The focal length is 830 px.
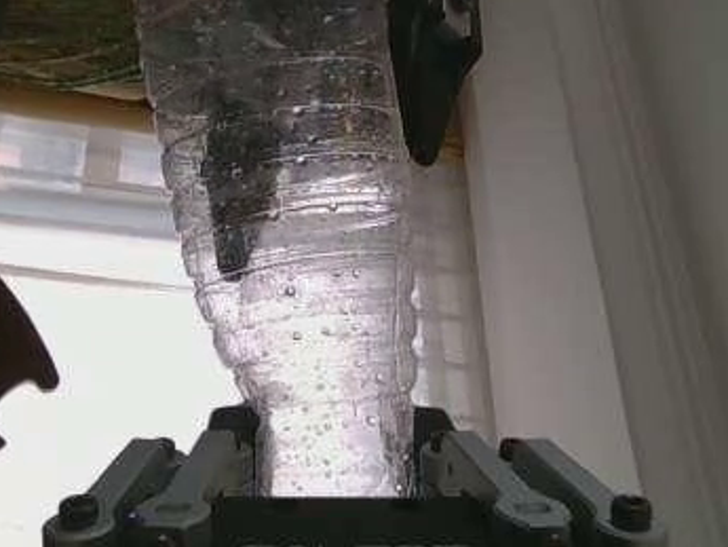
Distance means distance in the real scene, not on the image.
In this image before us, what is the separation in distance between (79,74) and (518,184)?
140.1 cm

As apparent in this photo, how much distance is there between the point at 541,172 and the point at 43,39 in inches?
59.16

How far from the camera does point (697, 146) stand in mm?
2281

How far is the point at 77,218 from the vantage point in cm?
269.9

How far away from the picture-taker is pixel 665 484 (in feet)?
6.484

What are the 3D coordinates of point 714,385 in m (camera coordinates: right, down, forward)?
(0.860, 0.274, 2.135)

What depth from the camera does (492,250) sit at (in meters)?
2.875

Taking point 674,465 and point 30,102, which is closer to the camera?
point 674,465

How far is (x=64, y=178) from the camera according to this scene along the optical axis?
275.8cm

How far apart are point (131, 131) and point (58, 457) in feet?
3.832

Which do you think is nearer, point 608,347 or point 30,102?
point 608,347

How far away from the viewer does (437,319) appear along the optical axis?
116.47 inches

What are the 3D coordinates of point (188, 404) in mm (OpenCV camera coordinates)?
(-551, 410, 2573)

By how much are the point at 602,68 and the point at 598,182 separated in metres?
0.423

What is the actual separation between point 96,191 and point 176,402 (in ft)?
2.616

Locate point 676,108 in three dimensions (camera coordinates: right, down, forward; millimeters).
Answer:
(868, -463, 2370)

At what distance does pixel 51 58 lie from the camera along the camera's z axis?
2.152 metres

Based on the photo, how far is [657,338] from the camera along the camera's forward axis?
215.0cm

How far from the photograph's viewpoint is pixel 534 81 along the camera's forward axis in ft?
8.680

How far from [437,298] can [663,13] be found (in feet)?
3.928
